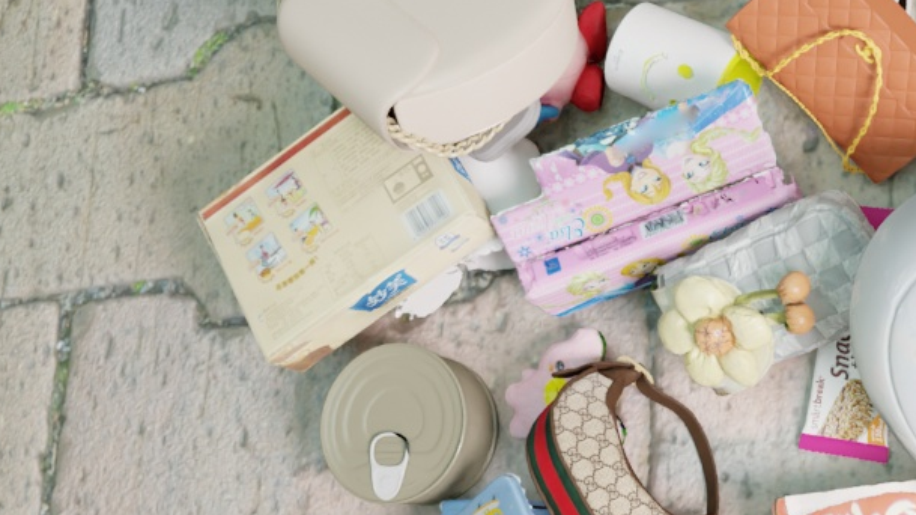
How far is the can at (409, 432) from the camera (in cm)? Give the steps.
Endpoints: (319, 425), (499, 425)
Real size ~ 14.7 cm
Size in pixels = 499 - 319 = 180 px
Focal length ~ 1380 px
Depth = focal length * real size / size in pixels = 1380 * 14.7 / 180 = 112.7 cm
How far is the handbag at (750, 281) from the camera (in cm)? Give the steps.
Endpoints: (657, 335), (874, 228)
Real size ~ 18.0 cm
Size in pixels = sqrt((874 - 657)**2 + (335 - 228)**2) = 242 px
Depth = focal length * real size / size in pixels = 1380 * 18.0 / 242 = 102.6 cm
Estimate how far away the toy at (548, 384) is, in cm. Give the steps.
Endpoints: (509, 430), (604, 337)
Real size ~ 10.7 cm
Size in pixels = sqrt((604 - 509)**2 + (430 - 337)**2) = 133 px
Depth = focal length * real size / size in pixels = 1380 * 10.7 / 133 = 111.0 cm
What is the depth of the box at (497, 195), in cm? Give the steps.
Endpoints: (532, 142), (396, 316)
Real size ~ 18.4 cm
Size in pixels = sqrt((532 - 396)**2 + (316 - 142)**2) = 221 px
Depth = focal length * real size / size in pixels = 1380 * 18.4 / 221 = 114.9 cm
